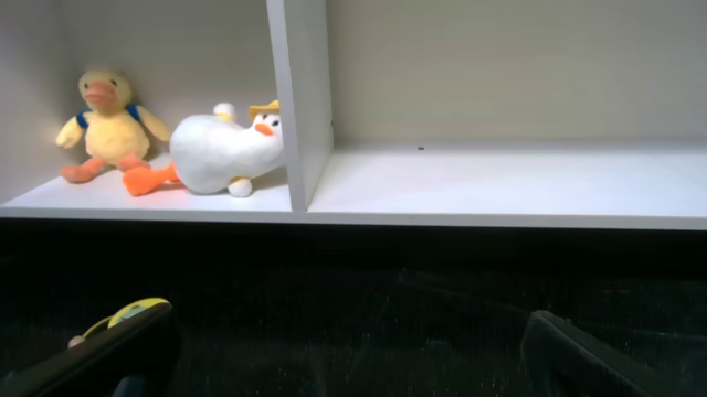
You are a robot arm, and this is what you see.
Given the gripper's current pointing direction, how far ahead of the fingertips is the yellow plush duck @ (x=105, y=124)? 31.0 cm
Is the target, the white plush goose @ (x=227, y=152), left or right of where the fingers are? left
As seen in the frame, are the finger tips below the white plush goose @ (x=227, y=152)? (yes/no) yes
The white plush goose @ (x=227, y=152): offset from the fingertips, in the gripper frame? left 11.7 cm; down 4.2 cm; forward 23.4 cm
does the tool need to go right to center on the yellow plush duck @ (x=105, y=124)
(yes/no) no
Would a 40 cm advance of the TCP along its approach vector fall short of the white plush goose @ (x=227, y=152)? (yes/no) no
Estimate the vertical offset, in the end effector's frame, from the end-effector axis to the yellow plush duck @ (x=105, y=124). down 3.8 cm
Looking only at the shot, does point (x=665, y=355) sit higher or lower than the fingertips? lower
